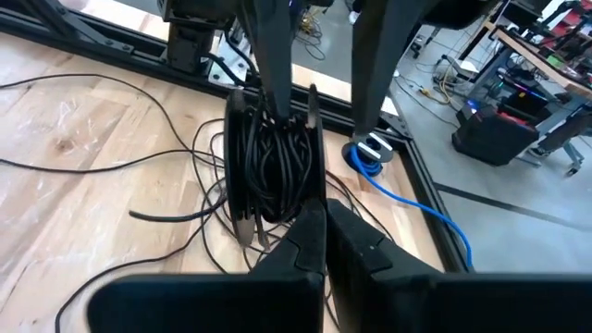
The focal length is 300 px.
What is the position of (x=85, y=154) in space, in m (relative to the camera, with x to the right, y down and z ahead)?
(-0.205, -0.010, 0.289)

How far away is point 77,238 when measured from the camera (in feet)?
0.771

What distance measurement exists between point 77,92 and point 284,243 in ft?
1.243

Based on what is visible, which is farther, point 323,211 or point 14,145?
point 14,145

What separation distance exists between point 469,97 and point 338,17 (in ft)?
6.232

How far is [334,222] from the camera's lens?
0.084 metres

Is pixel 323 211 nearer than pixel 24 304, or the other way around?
pixel 323 211

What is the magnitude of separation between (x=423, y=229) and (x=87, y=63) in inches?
19.12

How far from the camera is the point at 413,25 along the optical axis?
0.396 feet

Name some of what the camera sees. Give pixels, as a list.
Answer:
- cord (273, 166)

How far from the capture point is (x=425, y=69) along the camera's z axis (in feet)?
11.794

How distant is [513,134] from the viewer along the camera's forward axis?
7.647 feet

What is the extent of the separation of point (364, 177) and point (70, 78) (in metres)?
0.385

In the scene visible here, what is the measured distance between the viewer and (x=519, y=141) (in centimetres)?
236.1

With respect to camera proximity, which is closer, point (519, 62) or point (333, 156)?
point (333, 156)

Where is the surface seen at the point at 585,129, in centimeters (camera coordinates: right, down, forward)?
(245.9, -30.0, 250.6)

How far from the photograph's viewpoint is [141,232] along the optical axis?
25.7cm

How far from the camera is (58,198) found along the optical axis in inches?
9.87
